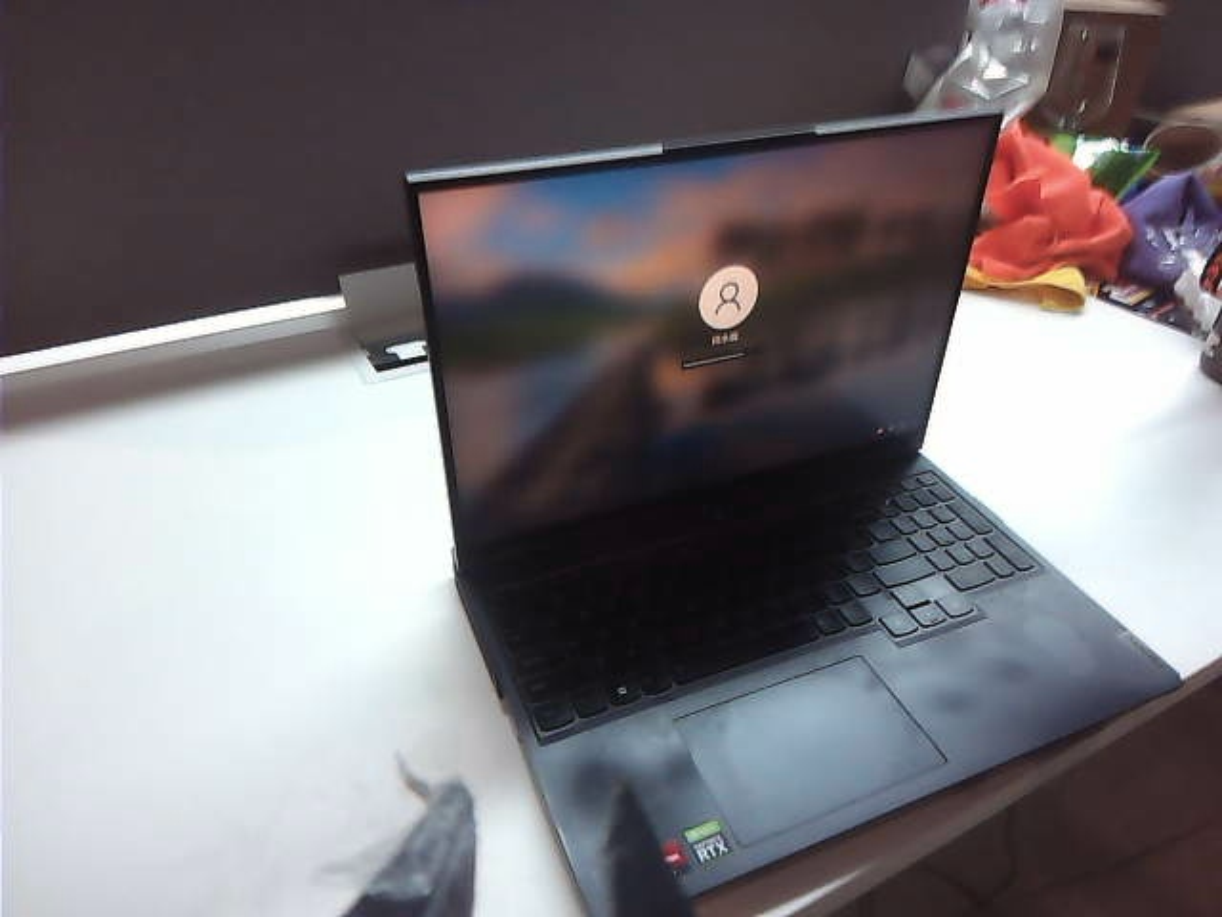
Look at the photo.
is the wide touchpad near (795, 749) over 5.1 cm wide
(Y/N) Y
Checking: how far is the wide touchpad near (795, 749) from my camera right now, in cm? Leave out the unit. 44.6
